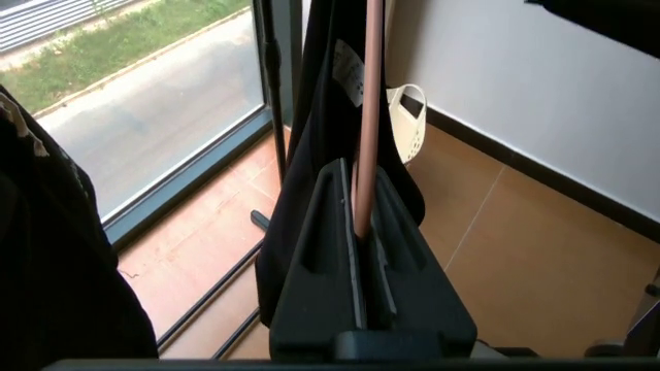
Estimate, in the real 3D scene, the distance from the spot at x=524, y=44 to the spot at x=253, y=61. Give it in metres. 1.02 meters
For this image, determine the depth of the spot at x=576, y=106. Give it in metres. 1.11 meters
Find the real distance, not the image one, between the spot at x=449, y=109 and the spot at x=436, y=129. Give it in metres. 0.15 meters
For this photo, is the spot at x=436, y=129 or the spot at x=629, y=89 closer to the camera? the spot at x=629, y=89
